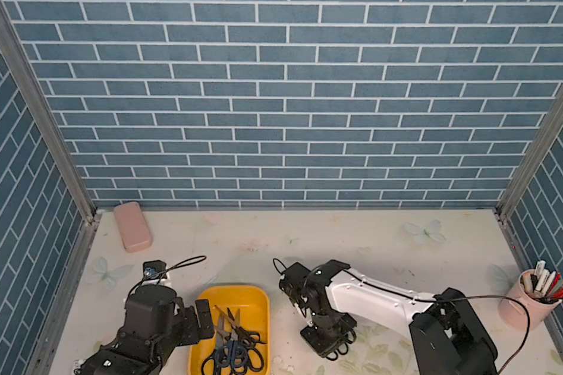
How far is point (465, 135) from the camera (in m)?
1.089
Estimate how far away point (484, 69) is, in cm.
95.6
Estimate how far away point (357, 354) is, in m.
0.958
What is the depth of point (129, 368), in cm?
55.2
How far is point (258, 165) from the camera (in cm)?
116.0
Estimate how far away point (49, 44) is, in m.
0.909
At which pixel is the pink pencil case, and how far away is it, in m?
(134, 228), 1.169 m
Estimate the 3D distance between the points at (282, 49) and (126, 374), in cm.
70.9
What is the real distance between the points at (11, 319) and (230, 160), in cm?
61.8
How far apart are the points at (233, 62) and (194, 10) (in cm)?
12.3
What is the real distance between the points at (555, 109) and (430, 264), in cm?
45.8
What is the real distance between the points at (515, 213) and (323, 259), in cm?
58.8
